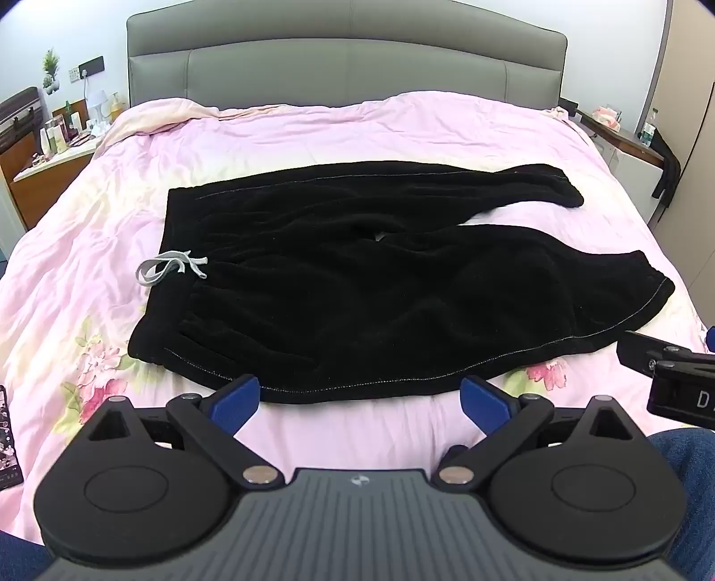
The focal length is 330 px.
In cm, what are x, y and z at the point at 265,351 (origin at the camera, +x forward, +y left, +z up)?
(37.0, 11.2, -6.7)

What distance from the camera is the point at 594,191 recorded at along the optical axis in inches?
32.62

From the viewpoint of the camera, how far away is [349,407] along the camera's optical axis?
0.356 metres

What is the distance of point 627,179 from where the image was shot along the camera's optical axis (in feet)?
4.057

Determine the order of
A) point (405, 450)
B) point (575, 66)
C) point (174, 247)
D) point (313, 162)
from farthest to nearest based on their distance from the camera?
point (575, 66)
point (313, 162)
point (174, 247)
point (405, 450)

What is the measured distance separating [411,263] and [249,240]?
0.828 feet

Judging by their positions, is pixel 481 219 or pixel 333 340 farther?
pixel 481 219

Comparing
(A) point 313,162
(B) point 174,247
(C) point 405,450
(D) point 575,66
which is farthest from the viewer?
(D) point 575,66

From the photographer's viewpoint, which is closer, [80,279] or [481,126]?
[80,279]

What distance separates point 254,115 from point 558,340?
3.600 feet

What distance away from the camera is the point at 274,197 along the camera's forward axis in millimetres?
548

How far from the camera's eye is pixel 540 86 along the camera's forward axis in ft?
3.726

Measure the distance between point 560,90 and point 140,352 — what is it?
1.818 meters

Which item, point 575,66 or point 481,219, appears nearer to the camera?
point 481,219

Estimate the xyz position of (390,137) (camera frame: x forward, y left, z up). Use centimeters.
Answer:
(88.2, -8.4, 45.6)

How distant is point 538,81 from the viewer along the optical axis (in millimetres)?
1123

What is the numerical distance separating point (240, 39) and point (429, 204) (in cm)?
114.0

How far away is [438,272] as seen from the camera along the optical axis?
495 mm

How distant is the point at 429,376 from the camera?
0.381 metres

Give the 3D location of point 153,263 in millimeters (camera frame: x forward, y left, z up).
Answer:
(440, 326, 50)

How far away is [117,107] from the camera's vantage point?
3.743 feet

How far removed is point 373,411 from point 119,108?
6.078 ft

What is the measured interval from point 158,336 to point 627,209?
127.8 centimetres
